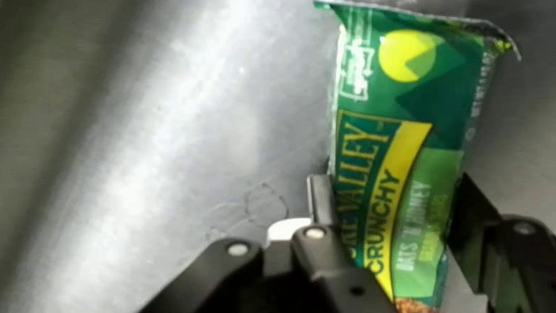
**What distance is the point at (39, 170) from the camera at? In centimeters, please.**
around 18.2 cm

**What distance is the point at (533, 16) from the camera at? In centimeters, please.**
around 14.2 cm

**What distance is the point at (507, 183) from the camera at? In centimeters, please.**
around 16.3 cm

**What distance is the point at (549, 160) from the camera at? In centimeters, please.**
around 15.8 cm

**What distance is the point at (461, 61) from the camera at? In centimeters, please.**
around 12.8 cm

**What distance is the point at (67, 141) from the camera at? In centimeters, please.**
around 17.7 cm

